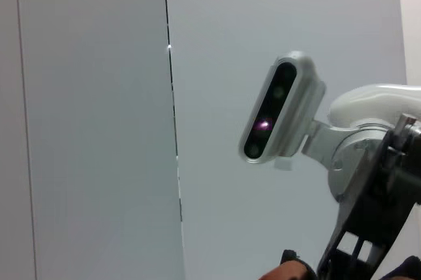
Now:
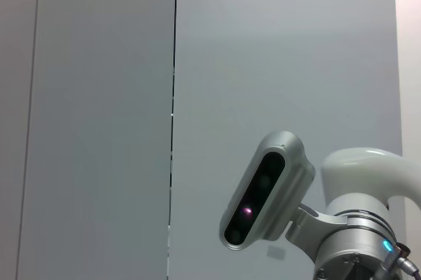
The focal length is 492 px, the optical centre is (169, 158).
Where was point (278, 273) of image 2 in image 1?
[292, 186]
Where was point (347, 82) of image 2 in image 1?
out of view
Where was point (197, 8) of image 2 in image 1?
out of view
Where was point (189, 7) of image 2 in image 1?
out of view
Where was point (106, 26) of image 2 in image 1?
out of view
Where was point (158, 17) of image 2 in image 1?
out of view
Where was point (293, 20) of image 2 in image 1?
out of view
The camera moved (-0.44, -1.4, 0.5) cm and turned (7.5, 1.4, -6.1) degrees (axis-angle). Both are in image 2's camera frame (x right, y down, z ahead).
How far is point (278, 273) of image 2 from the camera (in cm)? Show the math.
Same point in image 1: (292, 186)
Lens distortion: small
Corrected for the turn = (292, 186) rotated by (-7.5, -1.4, 6.1) degrees = (274, 264)
Disparity in y = 264 - 273 = -9 px, too small to triangulate
Depth ≈ 85.7 cm
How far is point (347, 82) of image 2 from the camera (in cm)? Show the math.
Same point in image 1: out of view, so can't triangulate
Depth ≈ 85.1 cm
